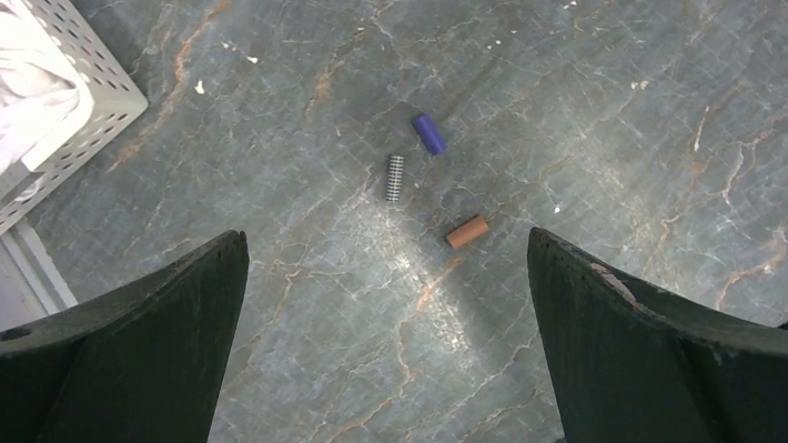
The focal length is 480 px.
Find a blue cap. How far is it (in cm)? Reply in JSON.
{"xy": [424, 127], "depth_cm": 35.3}
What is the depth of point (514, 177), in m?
0.361
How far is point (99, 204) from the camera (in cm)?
38.3
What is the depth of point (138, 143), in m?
0.377
